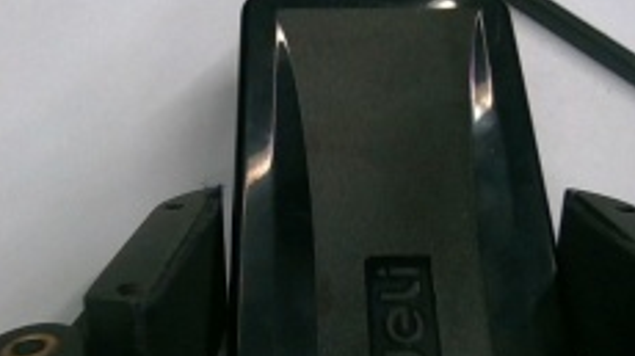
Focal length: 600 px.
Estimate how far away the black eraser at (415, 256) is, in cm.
8.3
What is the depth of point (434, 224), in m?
0.083
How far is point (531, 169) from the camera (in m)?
0.088
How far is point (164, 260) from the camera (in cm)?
7.3
